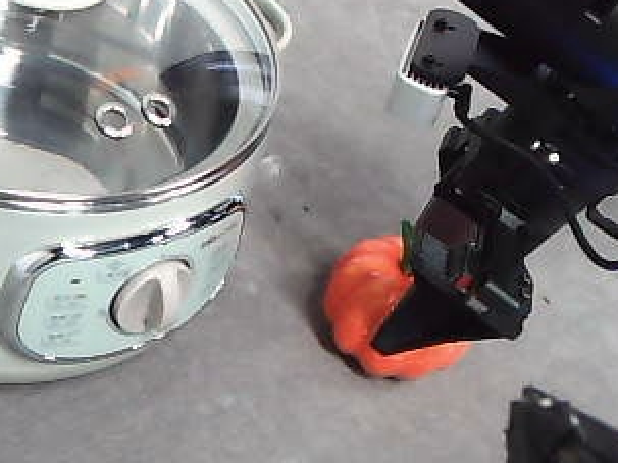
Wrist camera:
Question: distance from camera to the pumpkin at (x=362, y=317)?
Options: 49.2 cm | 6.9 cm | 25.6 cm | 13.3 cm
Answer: 49.2 cm

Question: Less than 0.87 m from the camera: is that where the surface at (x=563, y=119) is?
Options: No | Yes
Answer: Yes

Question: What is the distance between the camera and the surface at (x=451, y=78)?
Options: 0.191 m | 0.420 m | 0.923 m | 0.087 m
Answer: 0.420 m

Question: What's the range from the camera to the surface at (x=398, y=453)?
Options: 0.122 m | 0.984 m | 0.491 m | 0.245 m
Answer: 0.491 m

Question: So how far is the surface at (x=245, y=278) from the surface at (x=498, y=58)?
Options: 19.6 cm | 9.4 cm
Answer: 19.6 cm

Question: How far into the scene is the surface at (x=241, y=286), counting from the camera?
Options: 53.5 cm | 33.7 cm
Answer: 53.5 cm

